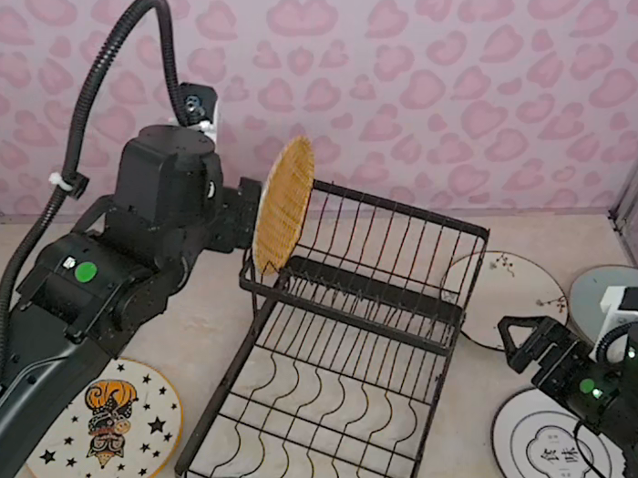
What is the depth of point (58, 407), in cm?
46.6
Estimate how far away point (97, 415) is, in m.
0.970
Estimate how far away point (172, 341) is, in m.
1.066
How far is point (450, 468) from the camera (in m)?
0.929
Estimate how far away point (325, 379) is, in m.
0.993
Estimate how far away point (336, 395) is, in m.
0.975
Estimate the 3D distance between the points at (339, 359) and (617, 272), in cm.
50.4
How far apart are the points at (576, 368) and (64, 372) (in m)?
0.508
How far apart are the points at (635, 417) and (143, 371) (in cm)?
64.3
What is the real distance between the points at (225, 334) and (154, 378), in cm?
13.8
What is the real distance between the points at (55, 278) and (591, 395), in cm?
51.3
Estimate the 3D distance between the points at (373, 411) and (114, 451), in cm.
36.5
